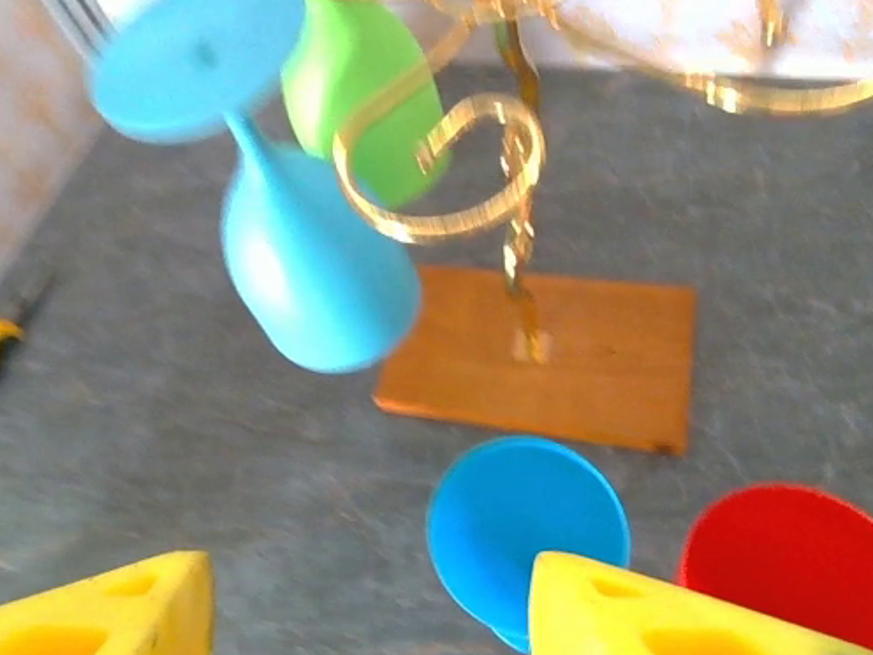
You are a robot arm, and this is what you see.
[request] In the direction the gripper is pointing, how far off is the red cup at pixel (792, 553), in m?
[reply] 0.144 m
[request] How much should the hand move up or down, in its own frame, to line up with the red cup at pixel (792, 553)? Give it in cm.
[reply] 13.5 cm down
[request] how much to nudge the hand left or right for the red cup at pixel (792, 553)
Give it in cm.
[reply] 17.4 cm right
